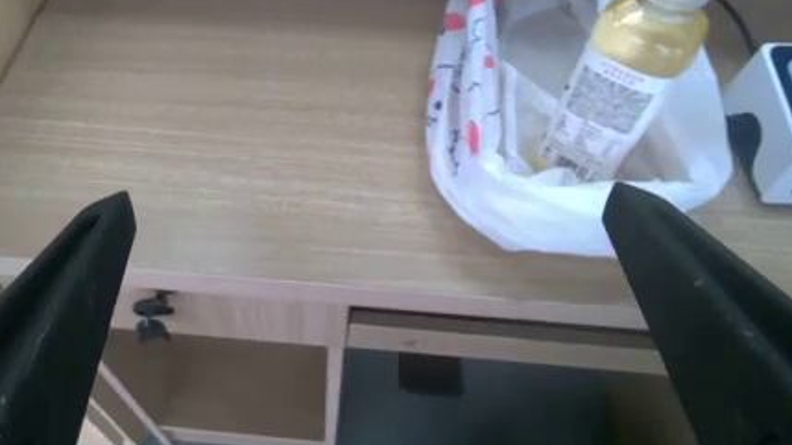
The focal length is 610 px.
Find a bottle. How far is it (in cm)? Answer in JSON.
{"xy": [648, 36], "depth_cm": 34.6}
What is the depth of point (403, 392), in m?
1.057
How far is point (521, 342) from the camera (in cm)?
49.2
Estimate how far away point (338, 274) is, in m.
0.415
